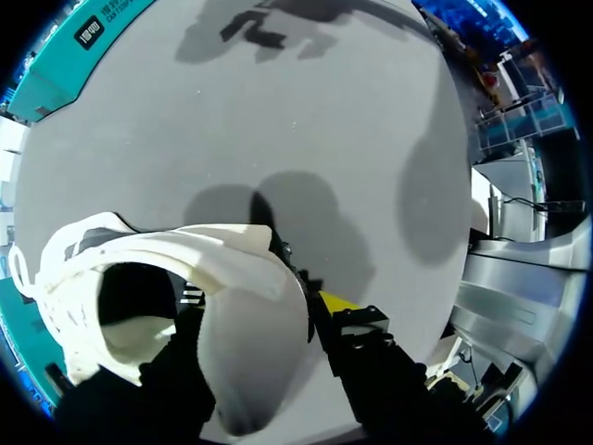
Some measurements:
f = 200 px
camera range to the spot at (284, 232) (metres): 0.153
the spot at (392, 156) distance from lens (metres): 0.163
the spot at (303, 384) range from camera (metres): 0.156
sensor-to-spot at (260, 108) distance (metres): 0.149
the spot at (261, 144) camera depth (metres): 0.150
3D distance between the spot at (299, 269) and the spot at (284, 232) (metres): 0.032
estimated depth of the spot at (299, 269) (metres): 0.154
